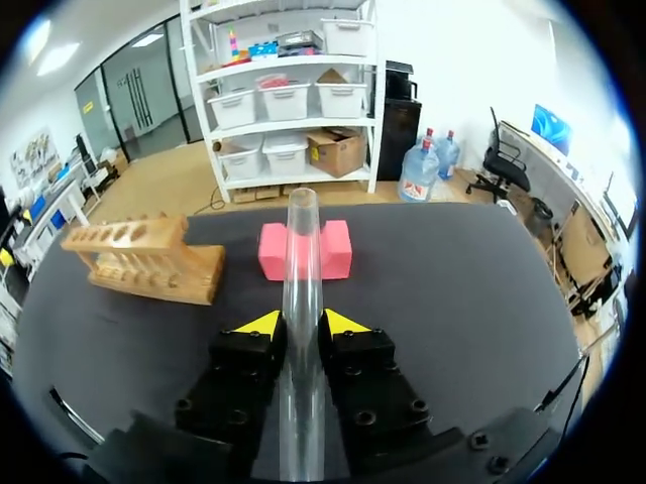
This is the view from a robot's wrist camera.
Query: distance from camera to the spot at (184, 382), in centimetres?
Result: 12.9
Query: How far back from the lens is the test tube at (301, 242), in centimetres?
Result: 12.6
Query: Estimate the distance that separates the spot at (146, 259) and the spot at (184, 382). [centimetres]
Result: 15.8
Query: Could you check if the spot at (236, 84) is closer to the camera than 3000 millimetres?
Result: yes
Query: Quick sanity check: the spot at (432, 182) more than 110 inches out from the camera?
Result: no
